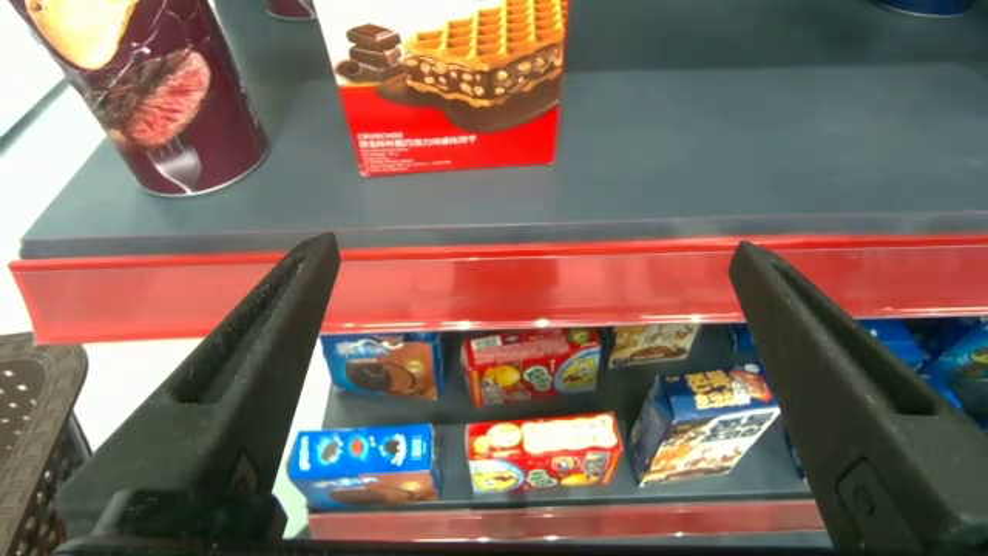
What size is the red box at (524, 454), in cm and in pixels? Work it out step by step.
Actual size ≈ 14.4 cm
Opposite edges: (468, 459), (621, 447)
Apparent size = √((621 - 468)² + (459 - 447)²) = 153 px
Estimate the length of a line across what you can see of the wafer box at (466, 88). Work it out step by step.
Actual size ≈ 9.5 cm
Opposite edges: (340, 88), (561, 88)
Apparent size = 561 - 340 = 221 px
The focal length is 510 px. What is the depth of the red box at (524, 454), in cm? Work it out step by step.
Distance = focal length · actual size / apparent size = 510 · 14.4 / 153 = 48.0 cm
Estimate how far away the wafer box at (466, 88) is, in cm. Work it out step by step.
Distance = focal length · actual size / apparent size = 510 · 9.5 / 221 = 21.9 cm
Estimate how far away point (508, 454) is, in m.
0.476
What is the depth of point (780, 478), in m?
0.526
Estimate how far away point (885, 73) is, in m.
0.301
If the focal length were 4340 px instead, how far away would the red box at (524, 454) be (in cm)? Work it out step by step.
Distance = focal length · actual size / apparent size = 4340 · 14.4 / 153 = 408.5 cm
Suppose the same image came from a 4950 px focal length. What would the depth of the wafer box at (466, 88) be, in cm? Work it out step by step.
Distance = focal length · actual size / apparent size = 4950 · 9.5 / 221 = 212.8 cm
